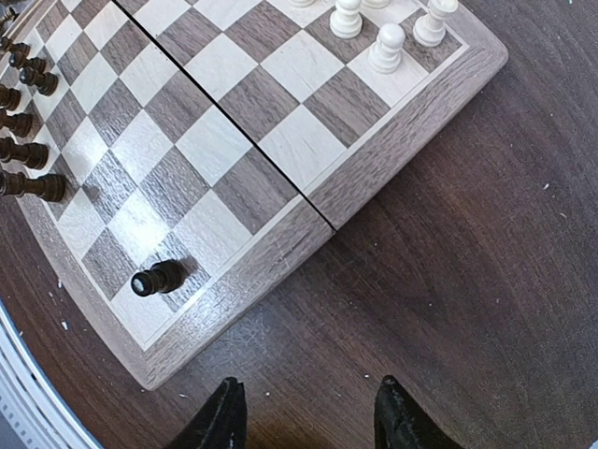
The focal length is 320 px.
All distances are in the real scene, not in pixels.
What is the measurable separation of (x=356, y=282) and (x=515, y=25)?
0.676 ft

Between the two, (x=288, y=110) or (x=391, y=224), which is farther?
(x=391, y=224)

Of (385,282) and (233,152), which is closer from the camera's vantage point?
(233,152)

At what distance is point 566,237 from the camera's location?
0.518 feet

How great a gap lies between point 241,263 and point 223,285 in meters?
0.01

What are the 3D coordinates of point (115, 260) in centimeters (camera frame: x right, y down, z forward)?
(-10.2, 2.1, 15.1)

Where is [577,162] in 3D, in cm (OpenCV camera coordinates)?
(18.5, -4.0, 15.6)

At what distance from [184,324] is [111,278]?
0.163 feet

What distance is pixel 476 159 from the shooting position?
16.2cm

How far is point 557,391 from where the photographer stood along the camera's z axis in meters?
0.16

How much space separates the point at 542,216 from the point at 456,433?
0.15m

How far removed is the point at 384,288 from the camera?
167 millimetres

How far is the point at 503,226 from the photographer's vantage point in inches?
6.35

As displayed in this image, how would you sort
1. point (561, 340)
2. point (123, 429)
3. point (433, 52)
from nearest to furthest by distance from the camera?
point (433, 52), point (561, 340), point (123, 429)

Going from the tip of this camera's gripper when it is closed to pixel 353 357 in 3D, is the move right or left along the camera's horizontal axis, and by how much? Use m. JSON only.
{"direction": "right", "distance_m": 0.027}

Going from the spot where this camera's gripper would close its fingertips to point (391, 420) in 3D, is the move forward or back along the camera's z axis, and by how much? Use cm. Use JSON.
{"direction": "back", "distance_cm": 2.1}

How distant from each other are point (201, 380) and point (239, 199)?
0.12m

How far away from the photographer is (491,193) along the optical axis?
0.530ft

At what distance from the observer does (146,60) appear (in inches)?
5.77

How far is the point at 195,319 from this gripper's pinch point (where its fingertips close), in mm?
79

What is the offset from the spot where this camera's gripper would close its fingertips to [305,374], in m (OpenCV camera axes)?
(-0.001, 0.034, 0.079)

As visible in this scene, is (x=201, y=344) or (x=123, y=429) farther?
(x=123, y=429)

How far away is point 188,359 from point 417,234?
0.14 m

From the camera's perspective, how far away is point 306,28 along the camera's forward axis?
0.14 meters

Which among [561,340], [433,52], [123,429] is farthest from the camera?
[123,429]

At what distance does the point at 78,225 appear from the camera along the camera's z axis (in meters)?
0.15

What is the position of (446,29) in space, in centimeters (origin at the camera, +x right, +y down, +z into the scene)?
(7.6, -10.3, 13.7)
